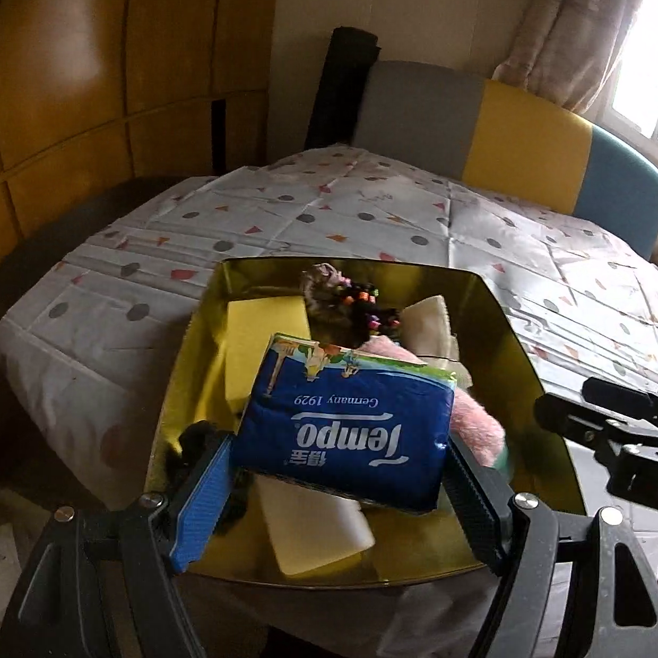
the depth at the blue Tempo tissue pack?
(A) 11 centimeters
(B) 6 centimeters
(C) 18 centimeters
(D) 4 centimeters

A

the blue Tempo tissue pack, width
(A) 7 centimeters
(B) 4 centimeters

A

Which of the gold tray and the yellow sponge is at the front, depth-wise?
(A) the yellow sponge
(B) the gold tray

B

